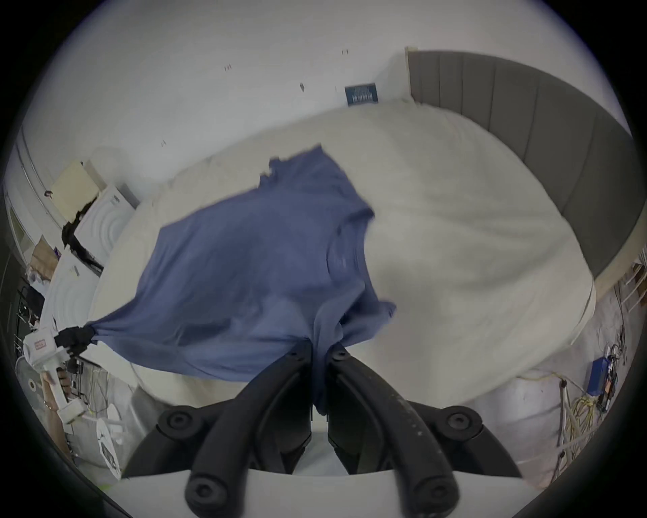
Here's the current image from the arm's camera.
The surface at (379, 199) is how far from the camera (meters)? About 0.331 m
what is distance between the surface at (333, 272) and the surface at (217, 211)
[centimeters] About 37.2 cm
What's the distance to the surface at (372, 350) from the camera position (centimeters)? About 20.9 cm
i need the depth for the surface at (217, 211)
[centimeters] About 44.5 cm
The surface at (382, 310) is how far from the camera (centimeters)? About 22.2 cm
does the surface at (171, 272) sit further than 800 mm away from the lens No
